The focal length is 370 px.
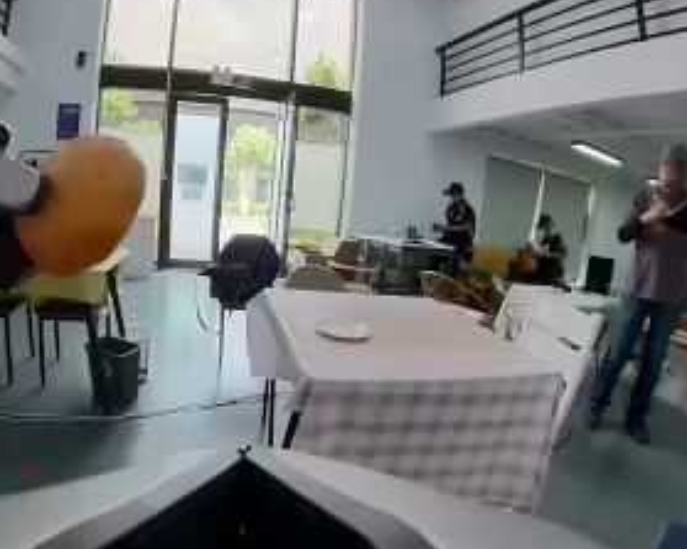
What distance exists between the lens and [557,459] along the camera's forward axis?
1.995 metres

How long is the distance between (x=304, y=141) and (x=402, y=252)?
7.522ft

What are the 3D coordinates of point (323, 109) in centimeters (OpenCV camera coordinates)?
(-22.4, -241.3, 525.1)

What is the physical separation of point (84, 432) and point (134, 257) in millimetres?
3153

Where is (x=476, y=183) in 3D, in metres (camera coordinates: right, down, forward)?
(2.247, -1.498, 6.240)

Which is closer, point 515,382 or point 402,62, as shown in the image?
point 515,382

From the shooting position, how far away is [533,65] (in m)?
3.977

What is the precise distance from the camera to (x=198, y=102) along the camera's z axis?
453.8 cm

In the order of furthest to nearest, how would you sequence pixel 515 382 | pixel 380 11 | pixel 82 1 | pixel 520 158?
1. pixel 520 158
2. pixel 380 11
3. pixel 82 1
4. pixel 515 382

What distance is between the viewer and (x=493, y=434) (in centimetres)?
91.4

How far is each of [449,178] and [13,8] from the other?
6817 millimetres

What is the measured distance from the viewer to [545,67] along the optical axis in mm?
3730

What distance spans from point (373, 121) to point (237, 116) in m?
1.961

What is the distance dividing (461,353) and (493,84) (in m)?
4.629

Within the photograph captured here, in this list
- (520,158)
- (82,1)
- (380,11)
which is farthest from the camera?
(520,158)

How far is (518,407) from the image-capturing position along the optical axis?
93.1 centimetres

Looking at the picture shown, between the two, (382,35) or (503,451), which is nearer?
(503,451)

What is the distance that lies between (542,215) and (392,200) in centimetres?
289.9

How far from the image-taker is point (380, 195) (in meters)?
5.600

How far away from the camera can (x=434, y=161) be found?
5.848 m

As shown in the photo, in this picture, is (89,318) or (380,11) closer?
(89,318)

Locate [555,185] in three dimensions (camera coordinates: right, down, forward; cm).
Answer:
(403.7, -163.0, 684.4)

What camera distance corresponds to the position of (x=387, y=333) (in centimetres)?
107.4
